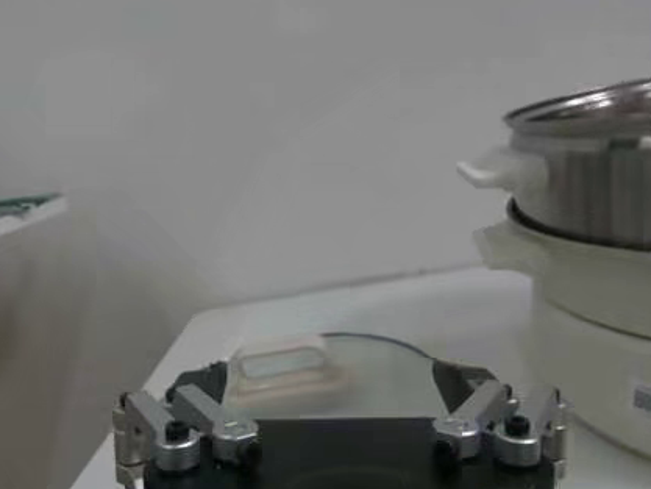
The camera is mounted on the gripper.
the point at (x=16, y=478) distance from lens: 87.5cm.
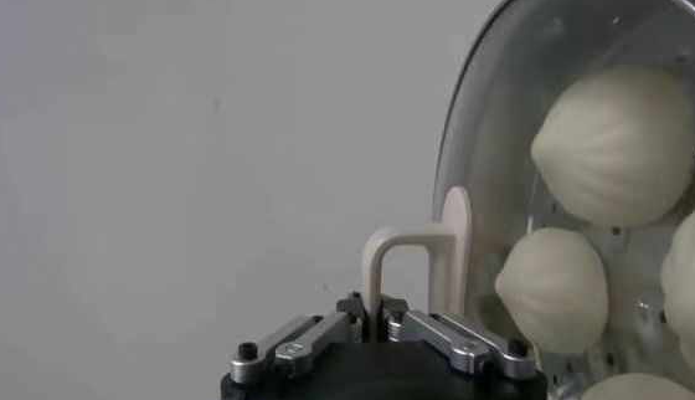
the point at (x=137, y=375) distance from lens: 52.9cm.
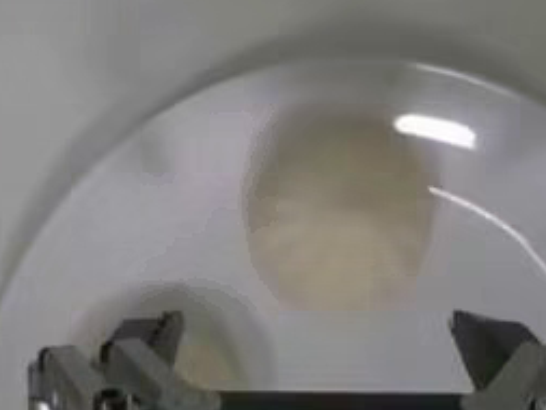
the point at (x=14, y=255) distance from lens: 30.8cm.
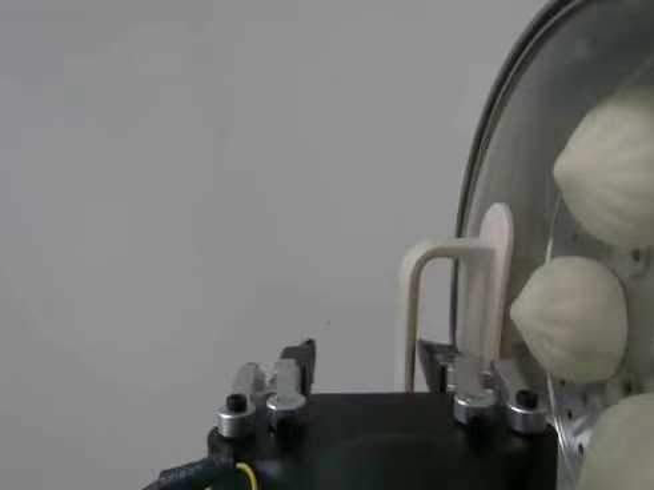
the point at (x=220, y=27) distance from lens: 52.6cm.
